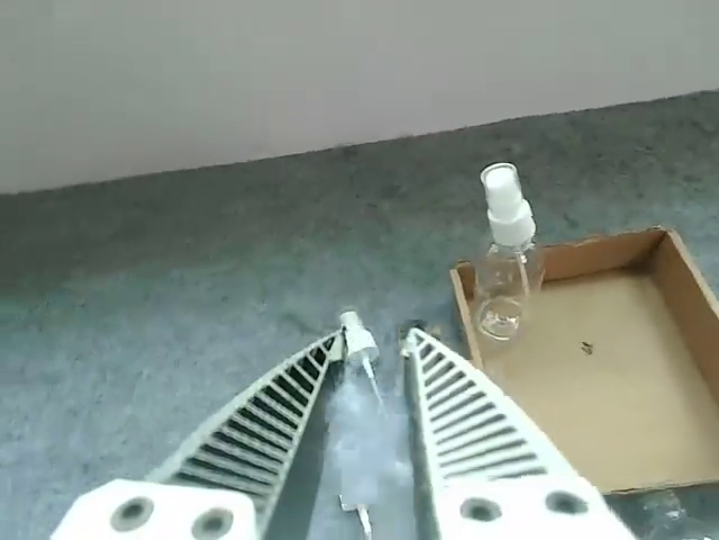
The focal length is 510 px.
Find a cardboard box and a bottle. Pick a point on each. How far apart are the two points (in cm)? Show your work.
Cardboard box: pixel (612, 365), depth ≈ 34.5 cm
Bottle: pixel (510, 272), depth ≈ 30.1 cm
Offset across the image ≈ 10.3 cm
Depth offset = 34.5 - 30.1 = 4.4 cm
Distance = sqrt(offset across the image^2 + depth offset^2) = sqrt(10.3^2 + 4.4^2) = 11.2 cm
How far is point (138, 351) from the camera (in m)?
0.405
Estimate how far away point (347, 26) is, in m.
0.394
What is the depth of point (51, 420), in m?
0.384
